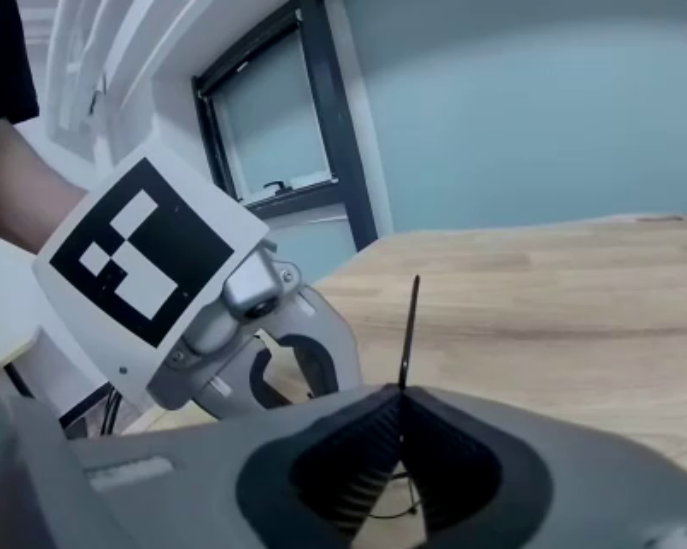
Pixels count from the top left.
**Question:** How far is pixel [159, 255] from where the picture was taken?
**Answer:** 0.094 m

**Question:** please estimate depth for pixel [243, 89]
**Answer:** 1.237 m

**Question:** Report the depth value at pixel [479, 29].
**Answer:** 0.596 m

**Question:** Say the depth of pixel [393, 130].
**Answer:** 0.930 m

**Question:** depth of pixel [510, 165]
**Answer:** 0.746 m

